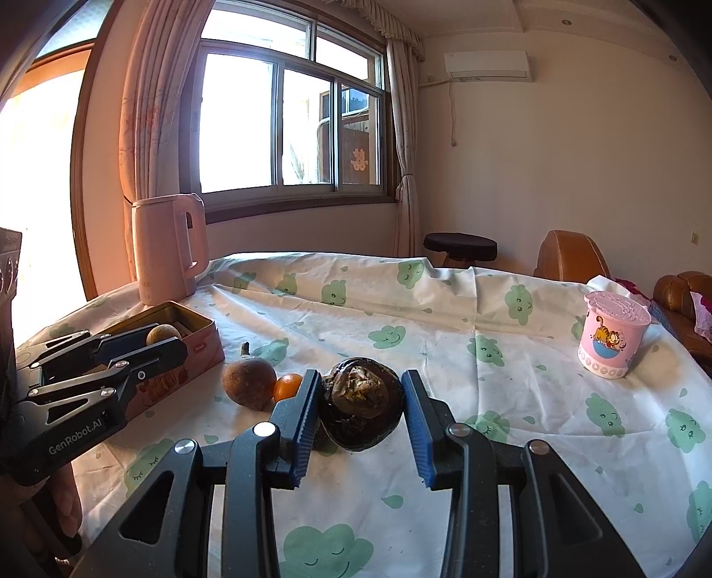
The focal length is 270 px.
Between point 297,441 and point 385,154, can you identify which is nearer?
point 297,441

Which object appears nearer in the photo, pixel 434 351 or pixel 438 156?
pixel 434 351

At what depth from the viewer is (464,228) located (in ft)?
7.632

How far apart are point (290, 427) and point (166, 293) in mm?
522

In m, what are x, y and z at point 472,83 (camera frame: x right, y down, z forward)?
(1.039, -2.043, 1.717)

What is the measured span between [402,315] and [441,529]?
11.79 inches

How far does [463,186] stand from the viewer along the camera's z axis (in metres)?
2.190

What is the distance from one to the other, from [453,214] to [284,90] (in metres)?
1.801

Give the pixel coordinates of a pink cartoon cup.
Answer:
(612,334)

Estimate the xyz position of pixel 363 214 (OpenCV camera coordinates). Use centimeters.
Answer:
(3.6, -71.4, 203.3)

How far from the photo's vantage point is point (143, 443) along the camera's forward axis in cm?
16.1

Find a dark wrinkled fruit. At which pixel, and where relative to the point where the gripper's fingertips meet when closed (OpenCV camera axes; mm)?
(363, 396), offset (1, -2, -28)

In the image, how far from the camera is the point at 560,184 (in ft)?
5.403

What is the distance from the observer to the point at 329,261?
473mm

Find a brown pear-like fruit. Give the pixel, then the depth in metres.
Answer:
(248, 383), 0.207 metres

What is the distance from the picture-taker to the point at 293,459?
0.221ft

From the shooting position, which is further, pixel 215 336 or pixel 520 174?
pixel 520 174

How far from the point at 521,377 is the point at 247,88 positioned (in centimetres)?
177.8

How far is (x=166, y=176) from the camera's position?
0.854 metres

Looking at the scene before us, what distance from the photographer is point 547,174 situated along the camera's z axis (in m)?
1.689
